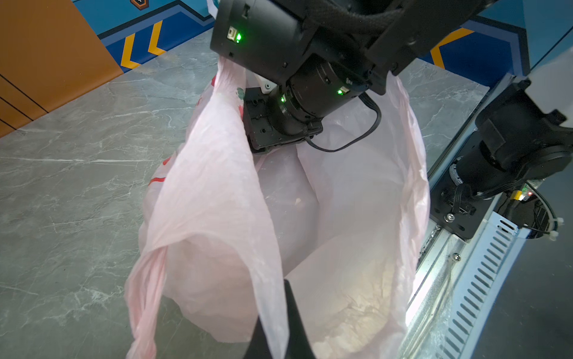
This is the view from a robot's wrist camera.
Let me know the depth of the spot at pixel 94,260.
Looks like 0.303 m.

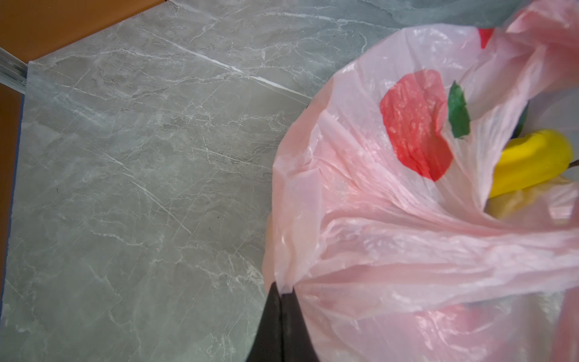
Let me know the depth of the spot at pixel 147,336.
Looks like 0.230 m.

